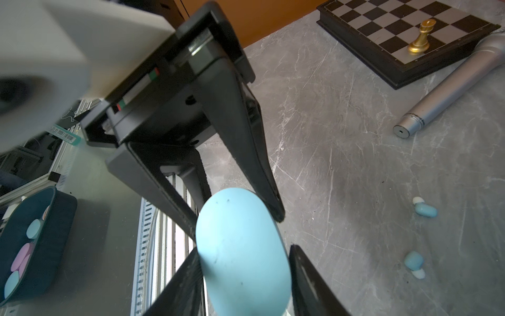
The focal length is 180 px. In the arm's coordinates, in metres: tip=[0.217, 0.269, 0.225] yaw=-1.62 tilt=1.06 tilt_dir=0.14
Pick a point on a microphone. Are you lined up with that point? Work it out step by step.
Microphone: at (447, 95)
Going straight down, the gripper lands at: (244, 253)
Offset right in the image ≈ 0.276 m
Offset up in the image ≈ 0.206 m
Image right, in the arm's axes = (cos(yaw), sin(yaw)) = (cos(-1.62), sin(-1.62)) = (-0.049, -0.999)
Image up, in the arm's axes = (-sin(yaw), cos(yaw)) = (0.999, -0.049)
Move = offset right × image right + offset up × image up = 0.276 × (-0.049, -0.999) + 0.206 × (0.999, -0.049) = (0.192, -0.286) m
Goal = tip + move = (0.217, 0.269) + (0.192, -0.286) = (0.409, -0.017) m
Length of the move = √(0.192² + (-0.286)²) = 0.344 m
Lined up (within 0.02 m)? 0.344 ≥ 0.02, so no
